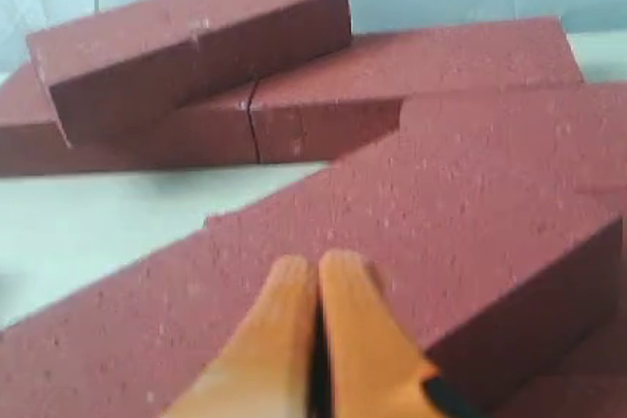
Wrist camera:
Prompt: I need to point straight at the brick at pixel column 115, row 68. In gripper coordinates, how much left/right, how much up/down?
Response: left by 14.1 centimetres, down by 7.6 centimetres

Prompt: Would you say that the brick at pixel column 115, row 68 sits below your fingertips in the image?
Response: no

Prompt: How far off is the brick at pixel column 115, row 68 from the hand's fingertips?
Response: roughly 41.9 centimetres

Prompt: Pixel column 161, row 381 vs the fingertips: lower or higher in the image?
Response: lower

